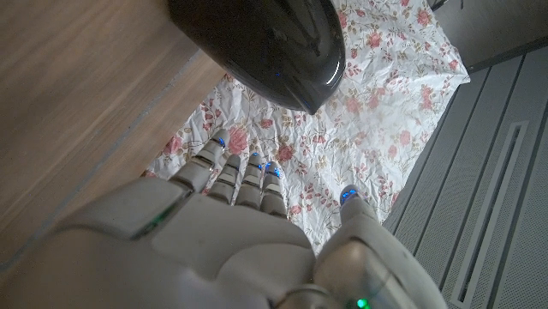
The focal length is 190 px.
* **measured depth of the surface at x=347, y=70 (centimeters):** 72.1
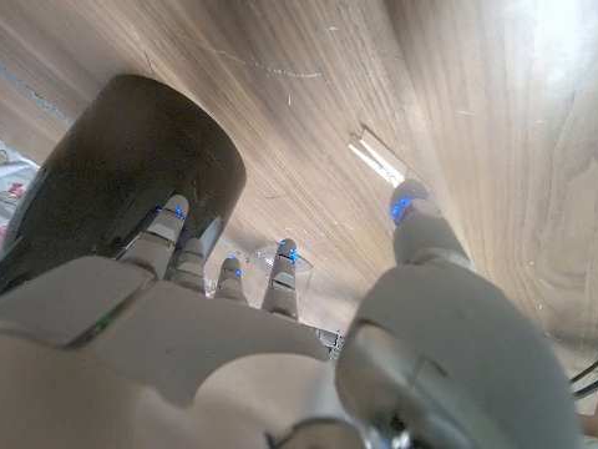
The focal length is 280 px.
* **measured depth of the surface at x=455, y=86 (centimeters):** 15.8
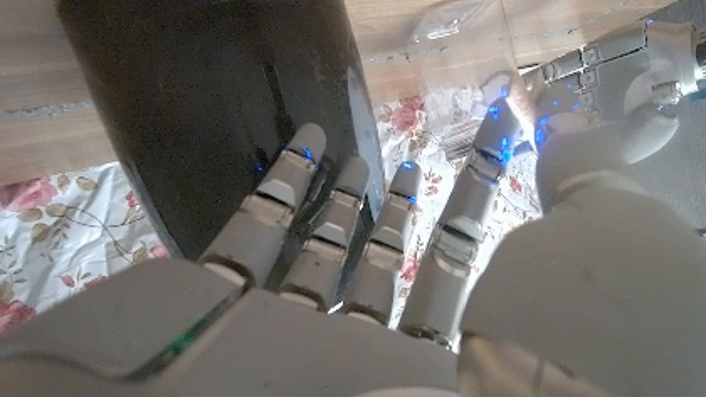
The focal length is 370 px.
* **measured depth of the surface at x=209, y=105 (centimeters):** 20.0
